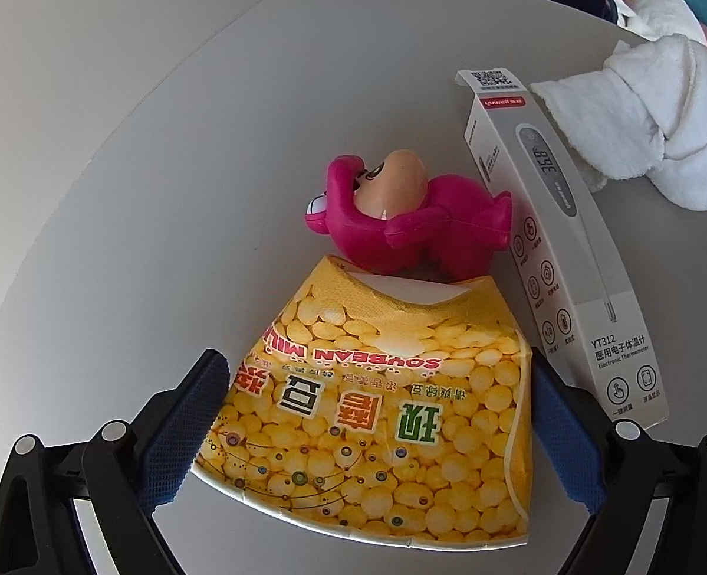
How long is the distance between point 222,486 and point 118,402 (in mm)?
70

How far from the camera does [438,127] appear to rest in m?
0.160

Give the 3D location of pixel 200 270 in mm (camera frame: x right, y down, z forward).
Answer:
(-65, -7, 145)

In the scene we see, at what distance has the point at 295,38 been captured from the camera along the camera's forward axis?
0.696 feet

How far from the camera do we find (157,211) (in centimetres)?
16.2

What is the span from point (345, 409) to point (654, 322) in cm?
12.5

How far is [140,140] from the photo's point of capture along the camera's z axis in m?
0.189

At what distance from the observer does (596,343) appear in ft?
0.288

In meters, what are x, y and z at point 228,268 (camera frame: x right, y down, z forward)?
(-0.051, -0.007, 0.143)

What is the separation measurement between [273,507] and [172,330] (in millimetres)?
82

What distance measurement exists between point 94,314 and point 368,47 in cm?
22.1

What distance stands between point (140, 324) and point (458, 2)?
312 mm

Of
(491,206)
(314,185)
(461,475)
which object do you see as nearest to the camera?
(461,475)

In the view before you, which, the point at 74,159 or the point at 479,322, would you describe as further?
the point at 74,159

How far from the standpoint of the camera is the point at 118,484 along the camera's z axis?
5.3 centimetres

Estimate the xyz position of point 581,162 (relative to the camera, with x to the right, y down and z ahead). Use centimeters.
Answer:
(9.4, -5.1, 12.3)

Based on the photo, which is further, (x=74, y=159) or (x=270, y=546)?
(x=74, y=159)

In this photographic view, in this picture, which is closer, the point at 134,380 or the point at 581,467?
the point at 581,467

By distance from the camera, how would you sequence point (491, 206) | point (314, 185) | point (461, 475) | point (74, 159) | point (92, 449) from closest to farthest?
point (92, 449) → point (461, 475) → point (491, 206) → point (314, 185) → point (74, 159)

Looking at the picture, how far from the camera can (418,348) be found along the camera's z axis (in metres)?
0.100

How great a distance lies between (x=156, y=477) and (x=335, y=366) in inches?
2.33

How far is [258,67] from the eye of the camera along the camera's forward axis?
20.1cm

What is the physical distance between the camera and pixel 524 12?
206 millimetres
